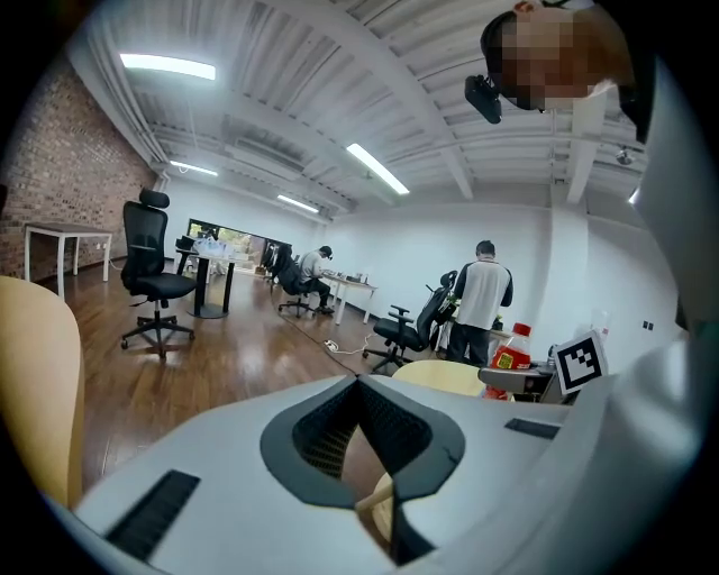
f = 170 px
<question>Work out how far the spot at 376,248 is from the spot at 356,320.
A. 1.73 m B. 4.26 m C. 2.71 m D. 6.69 m</question>
<answer>A.</answer>
<question>Is the spot at 376,248 further back in the scene than the spot at 434,239?
A. No B. Yes</question>
<answer>B.</answer>
<question>The spot at 380,297 or the spot at 370,363: which one is nearer the camera?
A. the spot at 380,297 B. the spot at 370,363</question>
<answer>B.</answer>
<question>Would you say the spot at 421,295 lies more than 7 m from where the camera is?
A. Yes B. No</question>
<answer>B.</answer>
